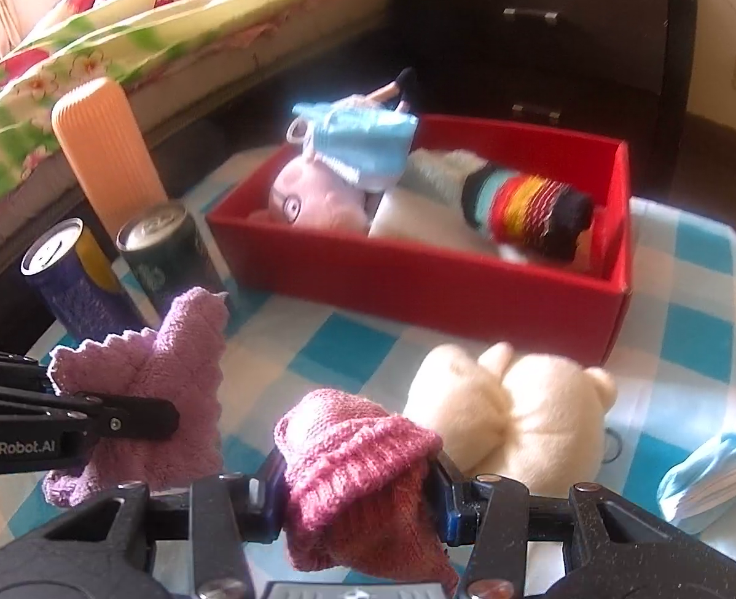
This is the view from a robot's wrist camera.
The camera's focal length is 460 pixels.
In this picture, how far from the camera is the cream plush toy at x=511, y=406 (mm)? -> Depth: 194 millimetres.
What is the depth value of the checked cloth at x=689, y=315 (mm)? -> Roughly 269 millimetres.
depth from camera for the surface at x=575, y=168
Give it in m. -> It's roughly 0.351 metres from the lens.
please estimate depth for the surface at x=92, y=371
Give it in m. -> 0.177 metres.
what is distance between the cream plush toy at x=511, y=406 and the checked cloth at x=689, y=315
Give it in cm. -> About 18.7 centimetres apart.
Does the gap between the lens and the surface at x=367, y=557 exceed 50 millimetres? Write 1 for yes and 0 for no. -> 1
